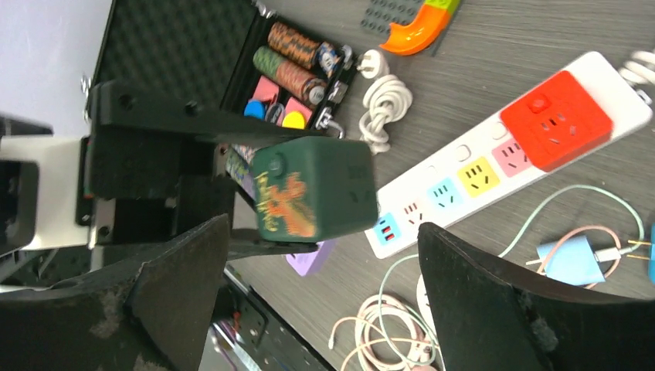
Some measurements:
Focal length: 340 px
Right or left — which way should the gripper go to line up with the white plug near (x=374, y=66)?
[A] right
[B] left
A
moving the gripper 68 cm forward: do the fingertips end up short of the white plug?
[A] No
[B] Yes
A
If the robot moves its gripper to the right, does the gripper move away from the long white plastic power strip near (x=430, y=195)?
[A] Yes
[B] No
B
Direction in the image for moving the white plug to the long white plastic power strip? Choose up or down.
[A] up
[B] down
B
